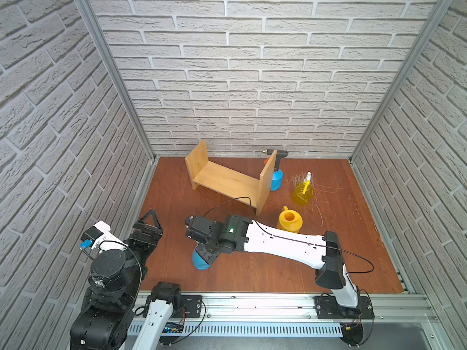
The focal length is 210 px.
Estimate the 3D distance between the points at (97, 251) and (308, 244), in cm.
78.8
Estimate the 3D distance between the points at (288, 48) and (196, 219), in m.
0.735
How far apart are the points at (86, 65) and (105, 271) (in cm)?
73.6
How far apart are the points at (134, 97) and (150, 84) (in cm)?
11.4
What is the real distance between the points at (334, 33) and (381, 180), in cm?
68.3
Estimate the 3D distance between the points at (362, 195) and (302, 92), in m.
0.596
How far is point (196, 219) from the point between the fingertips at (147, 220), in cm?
15.4
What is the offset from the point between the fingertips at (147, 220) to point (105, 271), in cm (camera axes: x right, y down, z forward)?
2.5, 4.6, -21.6
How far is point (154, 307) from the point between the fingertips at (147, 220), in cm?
27.0
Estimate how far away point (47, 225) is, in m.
0.593
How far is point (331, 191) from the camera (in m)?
1.084
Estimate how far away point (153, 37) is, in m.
0.794
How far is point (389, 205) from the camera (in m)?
0.971
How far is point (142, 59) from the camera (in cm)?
85.6
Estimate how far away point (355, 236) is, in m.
0.931
